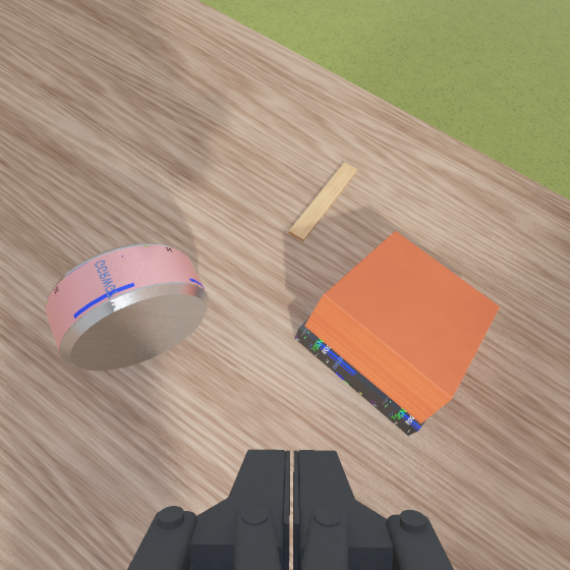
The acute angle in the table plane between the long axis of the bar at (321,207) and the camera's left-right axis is 58 deg.
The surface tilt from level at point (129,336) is 90 deg.
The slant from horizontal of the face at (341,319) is 73 deg.
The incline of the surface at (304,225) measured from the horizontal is 1 deg.
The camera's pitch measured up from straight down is 31 deg.
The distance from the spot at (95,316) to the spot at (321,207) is 0.21 meters.
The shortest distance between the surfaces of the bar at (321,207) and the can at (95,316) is 0.10 meters.
